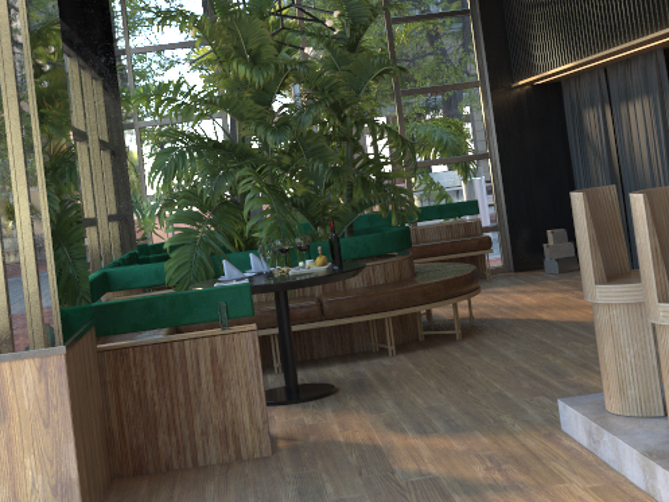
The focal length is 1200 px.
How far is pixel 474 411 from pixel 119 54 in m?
4.31

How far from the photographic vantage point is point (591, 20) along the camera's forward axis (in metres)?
10.2

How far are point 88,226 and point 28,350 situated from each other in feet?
13.2

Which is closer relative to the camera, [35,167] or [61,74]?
[35,167]

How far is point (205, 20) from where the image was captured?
30.2 feet

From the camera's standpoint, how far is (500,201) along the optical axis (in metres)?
13.3

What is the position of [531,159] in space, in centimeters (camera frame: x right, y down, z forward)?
(217, -101, 1316)

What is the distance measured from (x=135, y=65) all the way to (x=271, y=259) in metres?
6.39

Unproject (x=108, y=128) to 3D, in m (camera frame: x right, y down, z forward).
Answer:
(-1.67, -0.91, 8.80)

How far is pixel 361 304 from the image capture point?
27.7ft

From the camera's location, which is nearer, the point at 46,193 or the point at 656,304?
the point at 656,304

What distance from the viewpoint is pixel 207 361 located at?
596cm

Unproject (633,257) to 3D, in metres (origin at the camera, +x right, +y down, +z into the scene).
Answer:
(2.84, 0.05, 11.46)

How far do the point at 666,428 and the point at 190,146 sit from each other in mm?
5083

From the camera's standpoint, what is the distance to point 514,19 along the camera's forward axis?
12.7 metres

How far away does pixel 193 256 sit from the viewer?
30.4ft

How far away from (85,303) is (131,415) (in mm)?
628

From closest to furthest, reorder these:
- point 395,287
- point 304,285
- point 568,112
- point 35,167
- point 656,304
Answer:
point 656,304 < point 35,167 < point 304,285 < point 395,287 < point 568,112

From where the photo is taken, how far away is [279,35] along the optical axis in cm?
1308

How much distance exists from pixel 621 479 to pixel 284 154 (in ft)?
17.0

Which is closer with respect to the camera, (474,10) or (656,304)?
(656,304)

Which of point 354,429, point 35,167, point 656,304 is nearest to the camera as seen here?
point 656,304

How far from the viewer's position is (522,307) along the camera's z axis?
1026 cm
